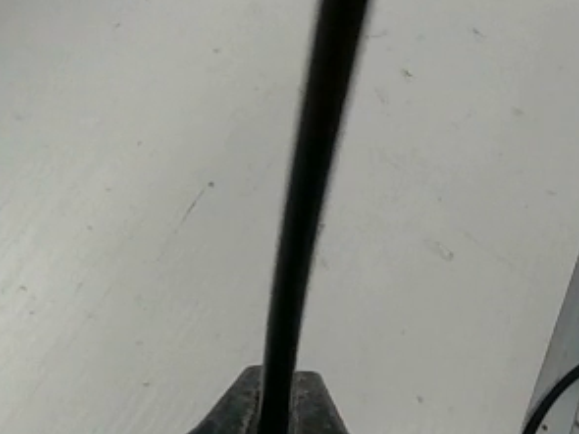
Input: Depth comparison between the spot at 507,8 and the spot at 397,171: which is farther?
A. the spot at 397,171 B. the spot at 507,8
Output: B
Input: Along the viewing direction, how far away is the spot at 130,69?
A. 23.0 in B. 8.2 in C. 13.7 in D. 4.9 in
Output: C
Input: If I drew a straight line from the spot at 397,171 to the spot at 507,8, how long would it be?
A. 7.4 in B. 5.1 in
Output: B
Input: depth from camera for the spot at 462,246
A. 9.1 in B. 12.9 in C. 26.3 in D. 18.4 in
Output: B
